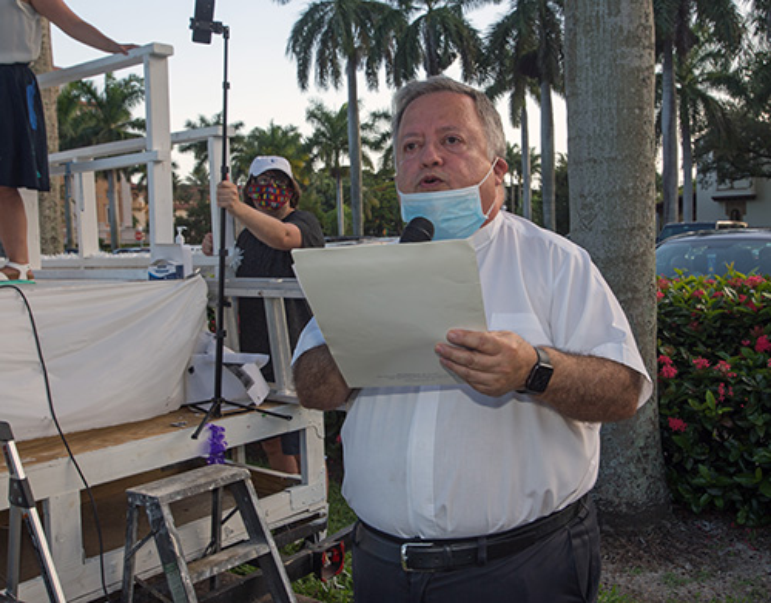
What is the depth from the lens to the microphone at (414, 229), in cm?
188.8
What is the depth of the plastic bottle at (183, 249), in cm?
367.5
